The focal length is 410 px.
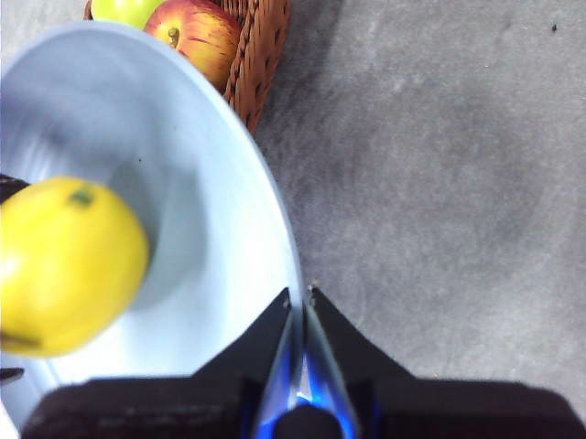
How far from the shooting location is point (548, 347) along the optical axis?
0.21 metres

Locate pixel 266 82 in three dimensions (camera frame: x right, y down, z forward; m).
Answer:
(-0.024, -0.098, 0.298)

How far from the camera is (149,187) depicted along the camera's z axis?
184 mm

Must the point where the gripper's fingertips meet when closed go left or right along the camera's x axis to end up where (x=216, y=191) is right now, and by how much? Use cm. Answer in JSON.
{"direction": "left", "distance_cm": 3.4}

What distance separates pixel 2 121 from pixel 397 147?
210 millimetres

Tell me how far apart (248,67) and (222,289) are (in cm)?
15.3

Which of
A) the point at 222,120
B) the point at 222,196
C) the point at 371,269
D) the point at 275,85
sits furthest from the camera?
the point at 275,85

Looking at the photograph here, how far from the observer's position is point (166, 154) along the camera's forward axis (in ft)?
0.57

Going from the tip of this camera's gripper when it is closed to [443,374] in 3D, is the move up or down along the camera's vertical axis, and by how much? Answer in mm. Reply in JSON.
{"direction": "down", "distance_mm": 59}

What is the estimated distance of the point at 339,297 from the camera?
0.889 feet

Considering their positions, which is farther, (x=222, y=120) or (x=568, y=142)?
(x=568, y=142)

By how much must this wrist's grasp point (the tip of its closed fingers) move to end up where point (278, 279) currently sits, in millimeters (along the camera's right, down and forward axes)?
(-8, -9, 19)

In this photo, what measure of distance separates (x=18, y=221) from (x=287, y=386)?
12.6cm

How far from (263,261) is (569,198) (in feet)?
0.55

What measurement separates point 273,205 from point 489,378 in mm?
176

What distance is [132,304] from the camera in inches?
7.62

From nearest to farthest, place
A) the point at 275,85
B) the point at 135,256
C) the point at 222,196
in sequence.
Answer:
the point at 222,196
the point at 135,256
the point at 275,85

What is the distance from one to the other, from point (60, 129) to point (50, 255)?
65 millimetres

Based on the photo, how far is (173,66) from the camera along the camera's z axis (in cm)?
14.4

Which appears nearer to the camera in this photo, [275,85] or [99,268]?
[99,268]

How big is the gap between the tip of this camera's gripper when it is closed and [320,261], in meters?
0.16

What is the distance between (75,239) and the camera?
0.16 m

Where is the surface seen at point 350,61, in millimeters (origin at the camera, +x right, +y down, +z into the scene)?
(35, -109, 288)

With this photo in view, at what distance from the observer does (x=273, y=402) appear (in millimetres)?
88

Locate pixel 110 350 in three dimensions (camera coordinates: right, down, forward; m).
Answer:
(-0.090, 0.063, 0.196)

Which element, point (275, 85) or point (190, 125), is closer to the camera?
point (190, 125)

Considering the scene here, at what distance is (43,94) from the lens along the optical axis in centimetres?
17.8
